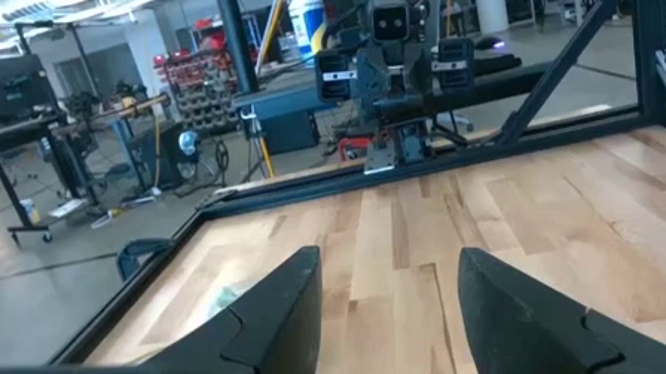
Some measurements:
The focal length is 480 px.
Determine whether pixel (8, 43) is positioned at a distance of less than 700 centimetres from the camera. Yes
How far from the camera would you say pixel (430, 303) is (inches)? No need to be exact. 15 inches
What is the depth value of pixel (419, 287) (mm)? 403 millimetres
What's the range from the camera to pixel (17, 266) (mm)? 2942 millimetres
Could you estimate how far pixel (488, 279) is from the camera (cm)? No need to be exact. 9 centimetres
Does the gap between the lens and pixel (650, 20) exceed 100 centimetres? No
